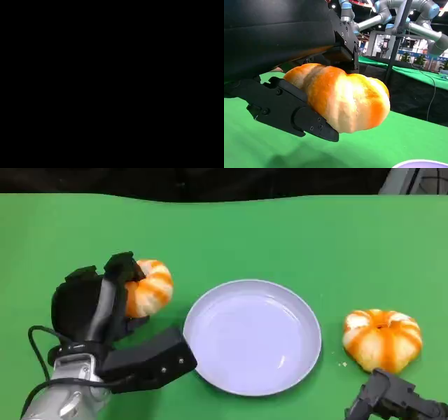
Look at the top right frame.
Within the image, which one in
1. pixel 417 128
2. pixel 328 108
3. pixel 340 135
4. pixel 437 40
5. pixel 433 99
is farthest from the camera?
pixel 437 40

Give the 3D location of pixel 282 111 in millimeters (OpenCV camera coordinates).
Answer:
(-33, 16, 82)

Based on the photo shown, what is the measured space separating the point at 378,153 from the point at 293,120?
175 millimetres

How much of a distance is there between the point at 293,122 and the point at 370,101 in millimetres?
58

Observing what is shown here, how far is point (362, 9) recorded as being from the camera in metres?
4.109

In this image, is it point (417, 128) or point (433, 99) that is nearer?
point (417, 128)

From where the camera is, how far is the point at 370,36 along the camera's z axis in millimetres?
3624

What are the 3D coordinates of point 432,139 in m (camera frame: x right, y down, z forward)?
(0.196, 0.115, 0.282)

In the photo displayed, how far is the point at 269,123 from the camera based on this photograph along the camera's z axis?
7.8cm

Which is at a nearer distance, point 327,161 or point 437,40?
point 327,161

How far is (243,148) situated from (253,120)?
72 millimetres

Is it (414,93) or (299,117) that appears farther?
(414,93)

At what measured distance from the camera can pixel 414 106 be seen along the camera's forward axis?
0.710m

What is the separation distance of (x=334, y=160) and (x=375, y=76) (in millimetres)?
652

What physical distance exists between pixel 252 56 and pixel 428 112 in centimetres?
81.2

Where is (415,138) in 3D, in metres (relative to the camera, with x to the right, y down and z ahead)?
(0.157, 0.109, 0.274)

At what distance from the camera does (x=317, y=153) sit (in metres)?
0.189

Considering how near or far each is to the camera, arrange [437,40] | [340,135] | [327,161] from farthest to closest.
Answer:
[437,40]
[340,135]
[327,161]

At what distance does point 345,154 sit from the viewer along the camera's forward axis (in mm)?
196

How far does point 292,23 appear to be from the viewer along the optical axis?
66 millimetres

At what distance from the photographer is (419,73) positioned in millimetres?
765

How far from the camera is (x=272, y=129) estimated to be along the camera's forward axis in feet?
0.721

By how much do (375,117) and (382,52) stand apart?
138.6 cm
